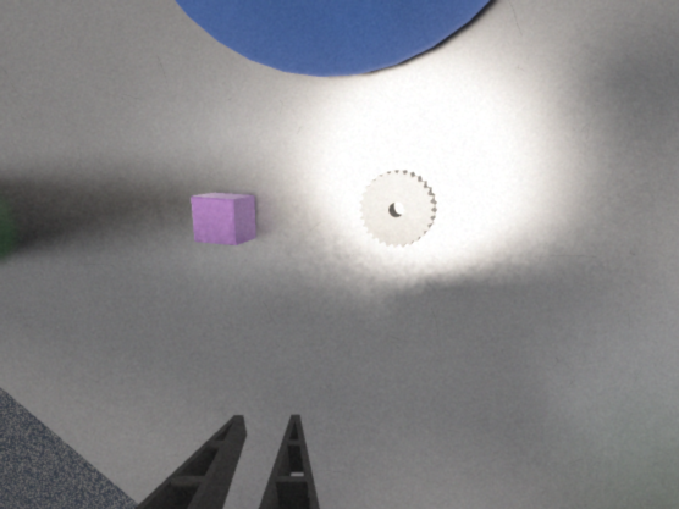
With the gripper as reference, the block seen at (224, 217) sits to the left.
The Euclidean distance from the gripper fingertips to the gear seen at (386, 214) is 183 mm.
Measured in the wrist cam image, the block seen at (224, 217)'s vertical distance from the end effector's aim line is 7 mm up.
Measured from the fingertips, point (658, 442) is 299 mm away.
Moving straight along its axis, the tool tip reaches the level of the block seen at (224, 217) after 189 mm.
